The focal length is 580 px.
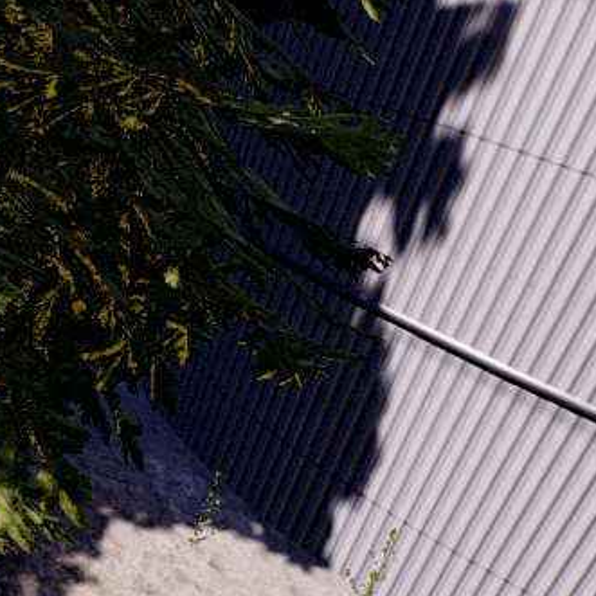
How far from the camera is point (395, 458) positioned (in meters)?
5.59

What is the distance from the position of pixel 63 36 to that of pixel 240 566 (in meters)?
4.73

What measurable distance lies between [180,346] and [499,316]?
2.86 meters

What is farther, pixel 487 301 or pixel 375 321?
pixel 375 321

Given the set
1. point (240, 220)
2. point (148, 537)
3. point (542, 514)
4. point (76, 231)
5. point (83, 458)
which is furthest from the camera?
point (240, 220)

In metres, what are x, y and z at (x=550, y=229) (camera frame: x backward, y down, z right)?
(-4.98, -0.55, 2.15)

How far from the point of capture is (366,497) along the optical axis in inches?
226

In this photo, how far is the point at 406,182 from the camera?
571 centimetres

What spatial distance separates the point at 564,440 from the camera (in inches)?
193

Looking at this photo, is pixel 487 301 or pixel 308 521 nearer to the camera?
pixel 487 301

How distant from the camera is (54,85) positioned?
4202mm

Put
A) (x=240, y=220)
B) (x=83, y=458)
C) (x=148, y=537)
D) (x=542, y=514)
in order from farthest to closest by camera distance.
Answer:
(x=240, y=220) > (x=83, y=458) > (x=148, y=537) > (x=542, y=514)

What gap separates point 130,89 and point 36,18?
102 cm

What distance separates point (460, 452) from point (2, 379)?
4219mm

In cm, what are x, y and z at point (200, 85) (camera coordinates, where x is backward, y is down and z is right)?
(-508, -166, -77)

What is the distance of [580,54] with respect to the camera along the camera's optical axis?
195 inches

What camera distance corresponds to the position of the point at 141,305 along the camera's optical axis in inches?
215

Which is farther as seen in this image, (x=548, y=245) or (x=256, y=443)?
(x=256, y=443)

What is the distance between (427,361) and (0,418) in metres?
3.81

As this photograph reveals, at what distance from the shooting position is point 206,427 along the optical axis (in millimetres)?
7190

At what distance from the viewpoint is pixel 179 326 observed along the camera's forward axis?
17.6 ft

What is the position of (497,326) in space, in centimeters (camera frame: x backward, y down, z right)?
(-515, 29, 181)

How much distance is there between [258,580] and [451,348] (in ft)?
9.68
